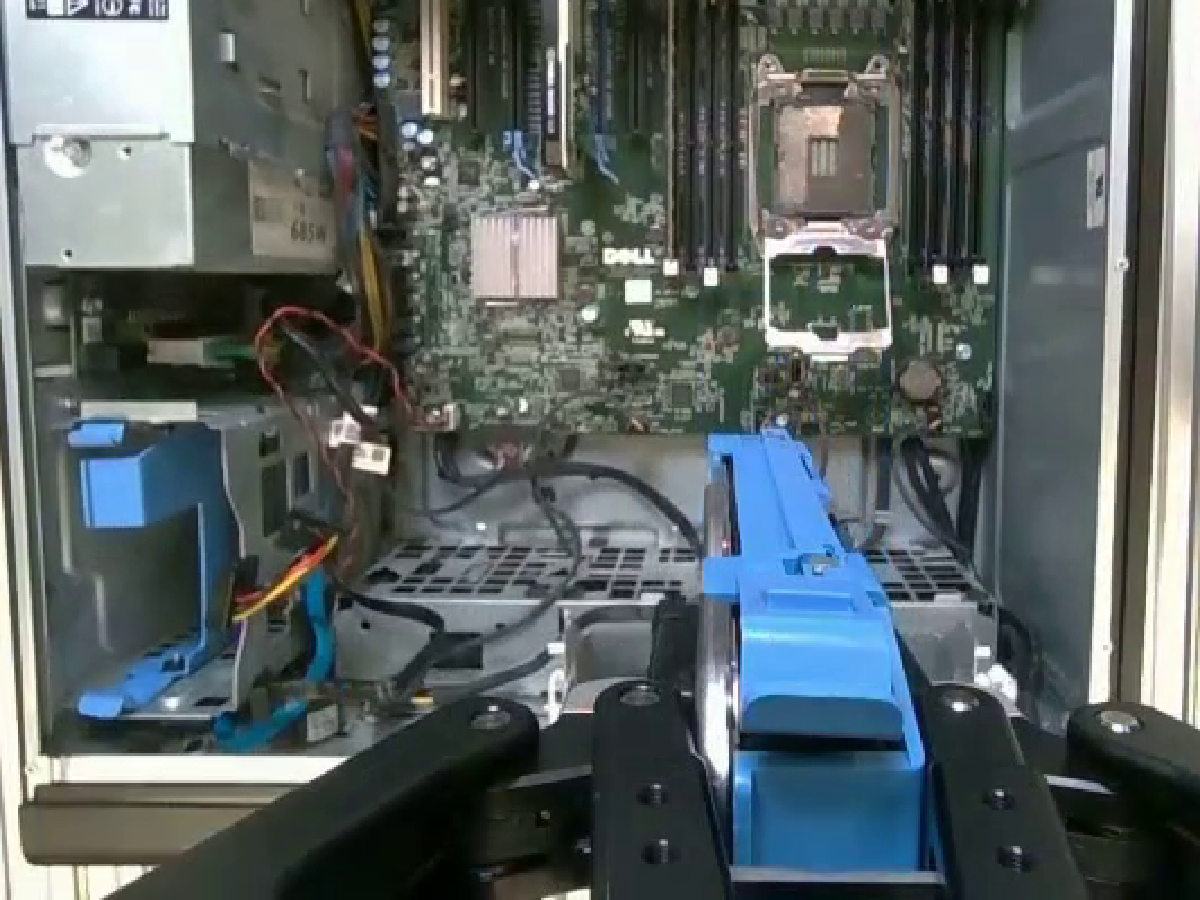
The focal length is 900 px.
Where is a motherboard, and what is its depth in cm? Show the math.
Position in the image: (686, 89)
Opposite edges: (388, 132), (997, 137)
Size in pixels = √((997 - 388)² + (137 - 132)²) = 609 px
Real size ≈ 31.4 cm
Depth = focal length × real size / size in pixels = 900 × 31.4 / 609 = 46.4 cm
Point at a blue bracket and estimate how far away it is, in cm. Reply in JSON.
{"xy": [159, 481], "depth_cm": 34.6}
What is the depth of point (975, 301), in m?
0.47
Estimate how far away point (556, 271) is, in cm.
45.8
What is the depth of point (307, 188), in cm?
40.6
